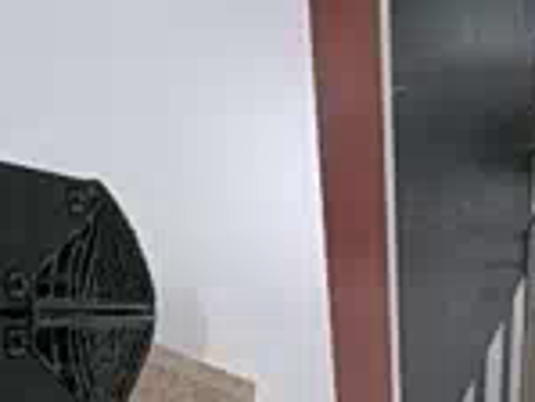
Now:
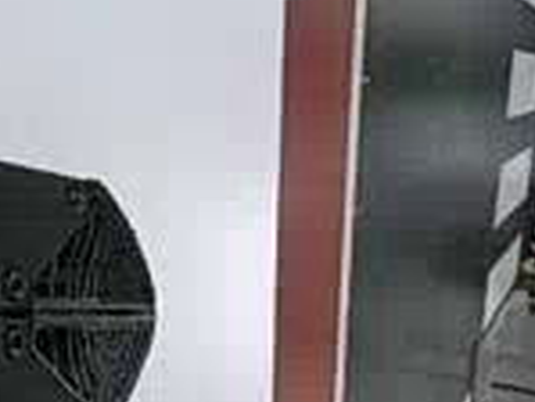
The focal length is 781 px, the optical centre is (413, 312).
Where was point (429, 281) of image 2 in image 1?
[473, 168]
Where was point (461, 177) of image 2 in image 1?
[500, 53]
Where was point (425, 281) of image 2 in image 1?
[470, 164]
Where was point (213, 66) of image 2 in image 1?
out of view
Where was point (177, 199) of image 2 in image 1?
out of view
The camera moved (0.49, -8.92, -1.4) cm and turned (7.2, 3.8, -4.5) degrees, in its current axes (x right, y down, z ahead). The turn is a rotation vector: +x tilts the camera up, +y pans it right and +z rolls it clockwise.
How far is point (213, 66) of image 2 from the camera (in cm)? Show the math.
Same point in image 1: out of view, so can't triangulate
Estimated depth ≈ 41.7 cm
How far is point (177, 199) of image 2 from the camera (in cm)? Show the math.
Same point in image 1: out of view, so can't triangulate
Estimated depth ≈ 40.8 cm
